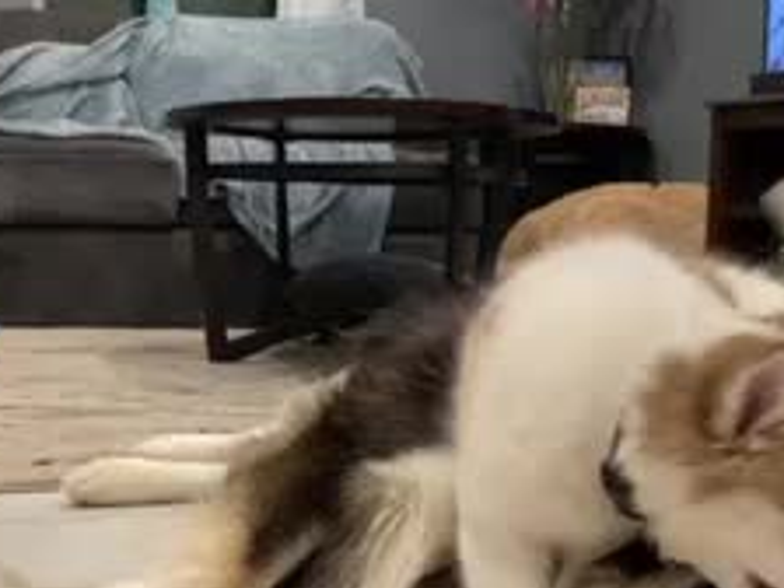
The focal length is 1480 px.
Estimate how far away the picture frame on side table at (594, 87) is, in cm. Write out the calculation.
Opposite edges: (598, 58), (598, 124)
Actual size ≈ 28.6 cm
Size in the image = 124 - 58 = 66 px
Depth = focal length · actual size / size in the image = 1480 · 28.6 / 66 = 641.3 cm
